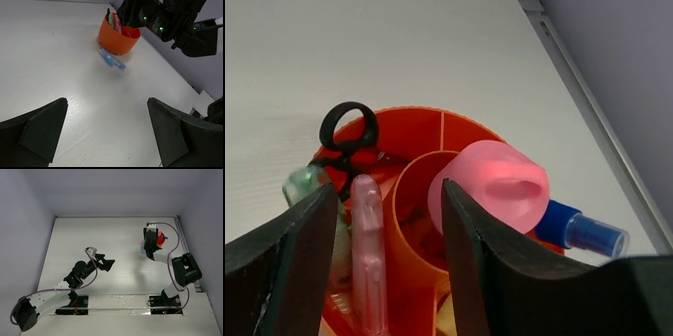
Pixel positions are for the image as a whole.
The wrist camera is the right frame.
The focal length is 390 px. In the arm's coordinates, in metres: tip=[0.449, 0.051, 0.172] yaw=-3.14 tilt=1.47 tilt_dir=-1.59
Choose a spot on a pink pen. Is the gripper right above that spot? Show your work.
Pink pen: pixel (369, 248)
Spot straight below the gripper: (374, 224)
Gap right in the image ≈ -0.002 m
Gap up in the image ≈ -0.009 m
Image right, in the arm's axes = (cos(yaw), sin(yaw)) = (cos(-3.14), sin(-3.14)) = (-1.000, -0.002)
Image up, in the arm's axes = (-sin(yaw), cos(yaw)) = (0.002, -1.000)
Move = gap right × image right + gap up × image up = -0.002 × (-1.000, -0.002) + (-0.009) × (0.002, -1.000) = (0.002, 0.009) m
Target = tip + move = (0.449, 0.051) + (0.002, 0.009) = (0.451, 0.060) m
Length of the move = √(0.002² + 0.009²) = 0.009 m
Lined up (within 0.02 m)? 0.009 < 0.02, so yes
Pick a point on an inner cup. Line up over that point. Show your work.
Inner cup: pixel (414, 200)
Spot straight below the gripper: (374, 224)
Gap right in the image ≈ 0.021 m
Gap up in the image ≈ 0.017 m
Image right, in the arm's axes = (cos(yaw), sin(yaw)) = (cos(-3.14), sin(-3.14)) = (-1.000, -0.002)
Image up, in the arm's axes = (-sin(yaw), cos(yaw)) = (0.002, -1.000)
Move = gap right × image right + gap up × image up = 0.021 × (-1.000, -0.002) + 0.017 × (0.002, -1.000) = (-0.021, -0.017) m
Target = tip + move = (0.449, 0.051) + (-0.021, -0.017) = (0.428, 0.034) m
Length of the move = √((-0.021)² + (-0.017)²) = 0.027 m
Lined up before the move (within 0.02 m)? 0.027 ≥ 0.02, so no
